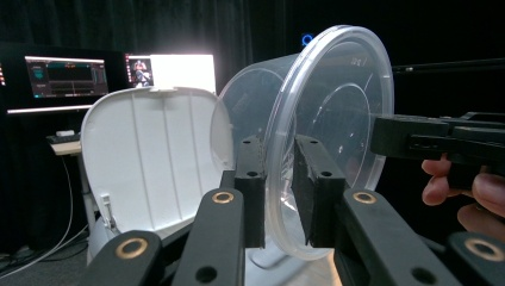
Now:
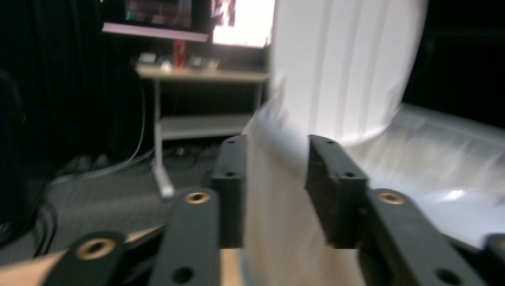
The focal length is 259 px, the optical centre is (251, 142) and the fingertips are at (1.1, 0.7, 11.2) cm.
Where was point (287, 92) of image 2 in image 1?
[114, 207]
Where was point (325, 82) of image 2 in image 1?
[154, 189]
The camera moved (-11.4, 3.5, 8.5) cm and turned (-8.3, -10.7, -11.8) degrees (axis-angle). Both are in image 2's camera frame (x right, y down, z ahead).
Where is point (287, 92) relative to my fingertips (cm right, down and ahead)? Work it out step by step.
Same point in image 1: (114, 207)
Lens distortion: small
With the camera's turn undone = (114, 207) rotated by (8.3, 10.7, 11.8) degrees = (167, 143)
Shift in x = 167 - 287 = -120 px
Pixels from centre = 167 - 251 = -84 px
Depth = (focal length * move right - pixels from centre * move ahead) / shift = (259 * (-11.4) - (-84) * 8.5) / (-120) = (-2952.6 - (-714)) / (-120) = -2238.6 / (-120) = 18.7 cm
Right of the camera = (x - centre x) * depth / focal length = (287 - 251) * 18.7 / 259 = 2.6 cm
Down from the camera = (y - centre y) * depth / focal length = (92 - 142) * 18.7 / 259 = -3.6 cm
Offset = (right, down, depth) - fingertips = (2.6, -3.6, 18.7) - (1.1, 0.7, 11.2) = (1.5, -4.3, 7.5) cm
Is that point where the fingertips would close? no
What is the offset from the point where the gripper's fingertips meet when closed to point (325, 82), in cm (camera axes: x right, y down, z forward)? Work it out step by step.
Same point in image 1: (154, 189)
Lens distortion: small
With the camera's turn undone = (154, 189) rotated by (8.3, 10.7, 11.8) degrees = (203, 135)
Shift in x = 203 - 325 = -122 px
Pixels from centre = 203 - 251 = -48 px
Depth = (focal length * move right - pixels from centre * move ahead) / shift = (259 * (-11.4) - (-48) * 8.5) / (-122) = (-2952.6 - (-408)) / (-122) = -2544.6 / (-122) = 20.9 cm
Right of the camera = (x - centre x) * depth / focal length = (325 - 251) * 20.9 / 259 = 6.0 cm
Down from the camera = (y - centre y) * depth / focal length = (82 - 142) * 20.9 / 259 = -4.8 cm
Offset = (right, down, depth) - fingertips = (6.0, -4.8, 20.9) - (1.1, 0.7, 11.2) = (4.9, -5.5, 9.7) cm
Is that point where the fingertips would close? no
